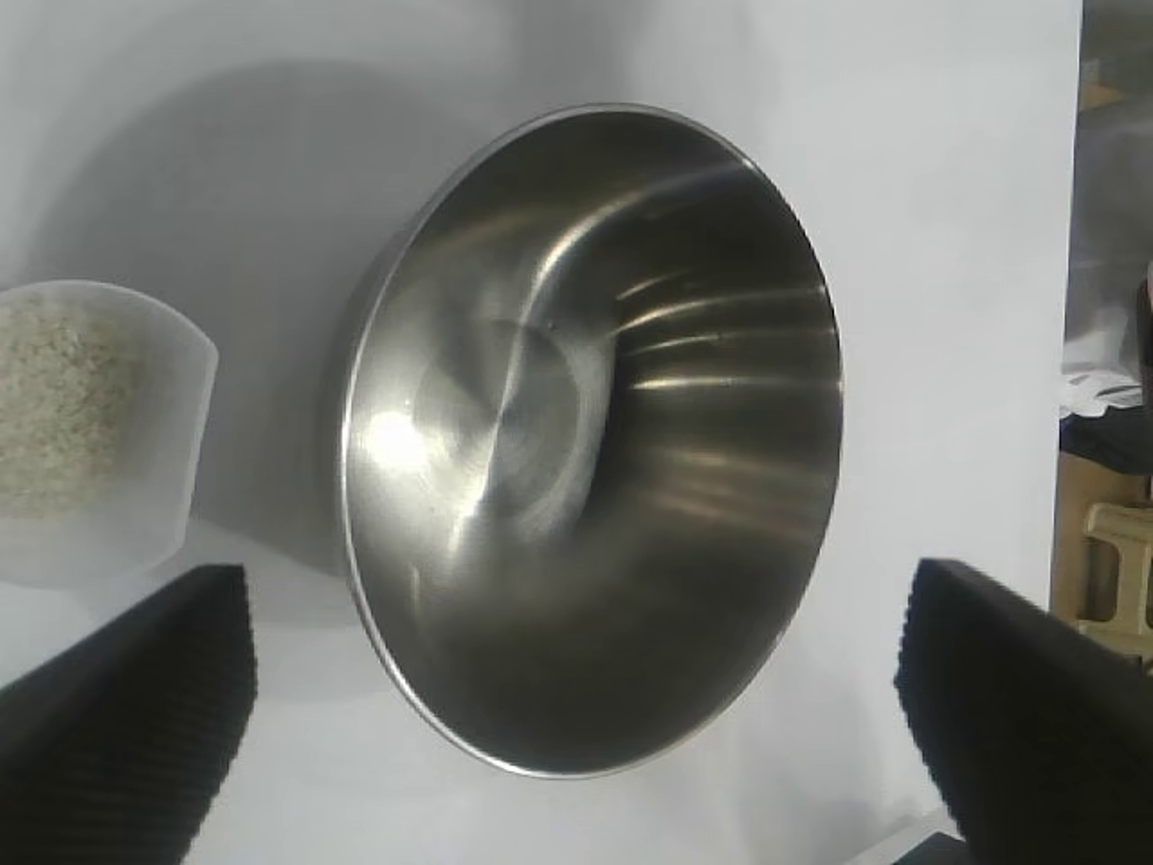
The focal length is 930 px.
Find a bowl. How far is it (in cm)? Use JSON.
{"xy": [595, 435], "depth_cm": 38.4}
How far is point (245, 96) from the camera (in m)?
0.316
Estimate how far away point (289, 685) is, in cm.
33.6
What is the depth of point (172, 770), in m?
0.102
